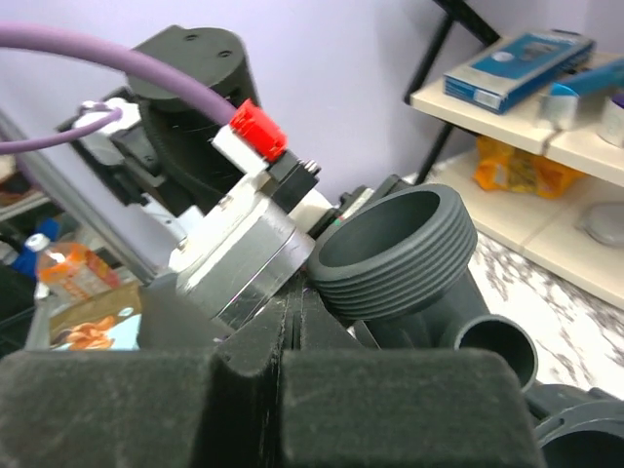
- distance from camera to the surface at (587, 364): 515 millimetres.
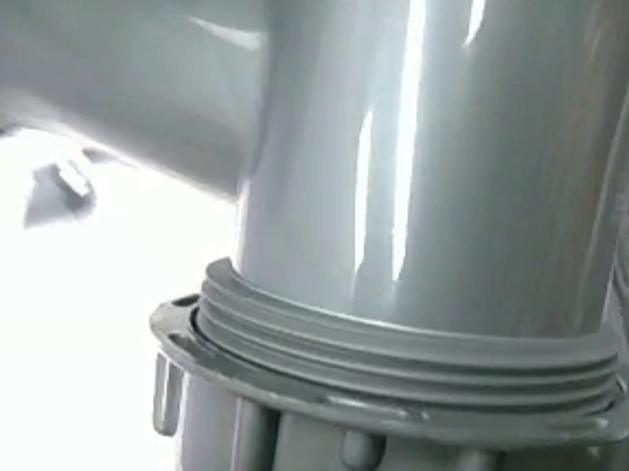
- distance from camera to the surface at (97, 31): 118 millimetres.
